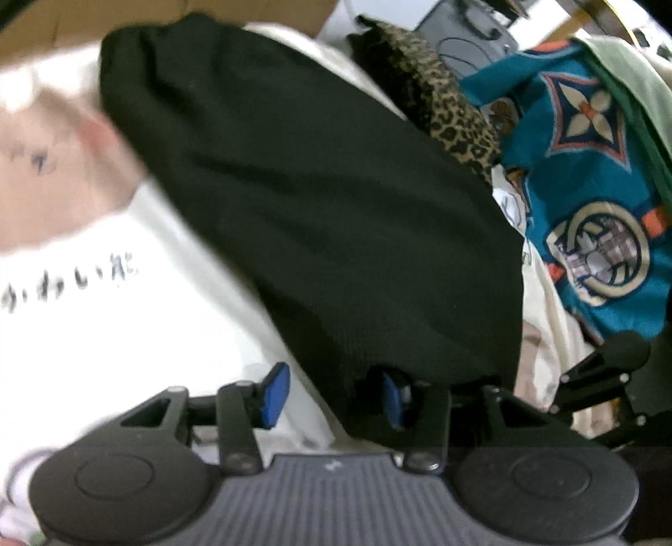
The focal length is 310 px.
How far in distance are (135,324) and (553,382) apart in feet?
1.33

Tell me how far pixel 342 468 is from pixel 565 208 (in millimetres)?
595

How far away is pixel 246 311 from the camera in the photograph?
0.16 meters

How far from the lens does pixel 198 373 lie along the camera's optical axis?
138 millimetres

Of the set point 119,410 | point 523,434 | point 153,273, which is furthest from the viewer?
point 153,273

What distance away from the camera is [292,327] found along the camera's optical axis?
167 mm

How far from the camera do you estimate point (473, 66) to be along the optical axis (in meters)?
0.47

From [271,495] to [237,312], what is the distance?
0.396 feet

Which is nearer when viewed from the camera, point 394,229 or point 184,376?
point 184,376

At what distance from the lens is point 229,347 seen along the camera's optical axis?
15.1 centimetres

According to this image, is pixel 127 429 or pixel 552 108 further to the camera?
pixel 552 108

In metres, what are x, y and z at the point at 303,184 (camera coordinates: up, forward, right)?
(0.080, 0.209, -0.023)

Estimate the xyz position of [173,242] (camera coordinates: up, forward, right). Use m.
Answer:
(0.031, 0.159, -0.093)

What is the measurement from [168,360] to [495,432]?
0.455ft

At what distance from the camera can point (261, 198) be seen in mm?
190

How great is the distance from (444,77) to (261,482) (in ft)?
1.69

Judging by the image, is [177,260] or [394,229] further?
[394,229]

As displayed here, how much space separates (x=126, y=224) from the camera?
0.15m

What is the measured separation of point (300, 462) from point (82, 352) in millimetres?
125

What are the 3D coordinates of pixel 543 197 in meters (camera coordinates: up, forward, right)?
(0.192, 0.477, 0.397)

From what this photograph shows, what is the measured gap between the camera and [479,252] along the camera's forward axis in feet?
0.94

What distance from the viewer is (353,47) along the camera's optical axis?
0.41 metres

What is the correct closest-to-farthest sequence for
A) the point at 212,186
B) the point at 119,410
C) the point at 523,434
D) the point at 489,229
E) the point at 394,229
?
the point at 523,434 → the point at 119,410 → the point at 212,186 → the point at 394,229 → the point at 489,229
